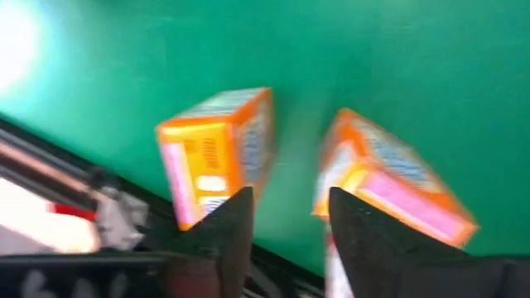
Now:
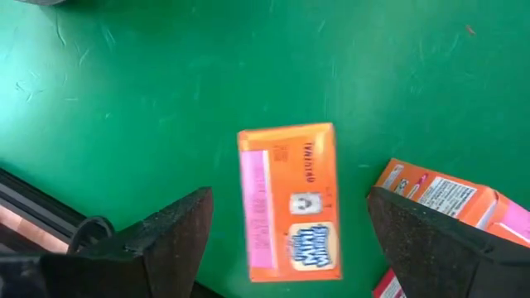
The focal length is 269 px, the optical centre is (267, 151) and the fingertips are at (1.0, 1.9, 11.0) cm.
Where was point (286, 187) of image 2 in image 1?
[196, 171]
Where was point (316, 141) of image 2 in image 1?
[216, 136]
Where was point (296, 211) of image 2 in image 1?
[204, 188]
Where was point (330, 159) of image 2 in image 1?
[228, 152]
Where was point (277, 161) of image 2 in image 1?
[189, 151]
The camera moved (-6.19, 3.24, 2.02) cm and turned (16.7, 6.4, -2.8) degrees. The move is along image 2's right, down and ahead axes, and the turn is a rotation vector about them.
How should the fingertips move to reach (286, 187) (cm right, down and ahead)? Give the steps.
In image 1: (196, 171)
Lens distortion: small
Without the rotation = (196, 171) rotated by (-16.7, -6.4, 2.8) degrees = (153, 252)
Disparity in x = 153 - 286 = -133 px
Pixels from centre = 153 - 267 = -114 px
Depth = (focal length * move right - pixels from centre * move ahead) / disparity = (269 * (-6.19) - (-114) * 2.02) / (-133) = (-1665.11 - (-230.28)) / (-133) = -1434.83 / (-133) = 10.8 cm
Right of the camera = (x - centre x) * depth / focal length = (286 - 267) * 10.8 / 269 = 0.8 cm
Down from the camera = (y - centre y) * depth / focal length = (187 - 151) * 10.8 / 269 = 1.4 cm
Offset = (right, down, depth) - fingertips = (0.8, 1.4, 10.8) - (1.0, 1.9, 11.0) = (-0.2, -0.5, -0.2) cm
Between the fingers? yes
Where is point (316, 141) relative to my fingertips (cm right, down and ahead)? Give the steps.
In image 1: (216, 136)
Lens distortion: small
Without the rotation = (216, 136) rotated by (-16.7, -6.4, 2.8) degrees = (181, 213)
Disparity in x = 181 - 316 = -135 px
Pixels from centre = 181 - 267 = -86 px
Depth = (focal length * move right - pixels from centre * move ahead) / disparity = (269 * (-6.19) - (-86) * 2.02) / (-135) = (-1665.11 - (-173.72)) / (-135) = -1491.39 / (-135) = 11.0 cm
Right of the camera = (x - centre x) * depth / focal length = (316 - 267) * 11.0 / 269 = 2.0 cm
Down from the camera = (y - centre y) * depth / focal length = (141 - 151) * 11.0 / 269 = -0.4 cm
Offset = (right, down, depth) - fingertips = (2.0, -0.4, 11.0) - (1.0, 1.9, 11.0) = (1.0, -2.3, 0.0) cm
Between the fingers? no
